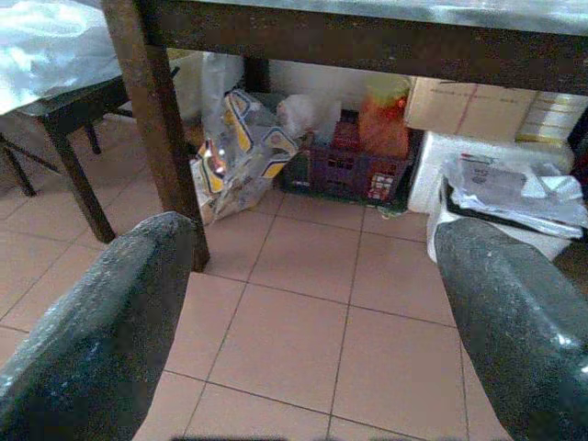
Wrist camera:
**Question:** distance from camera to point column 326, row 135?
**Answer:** 1.186 m

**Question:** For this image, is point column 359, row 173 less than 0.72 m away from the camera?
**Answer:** no

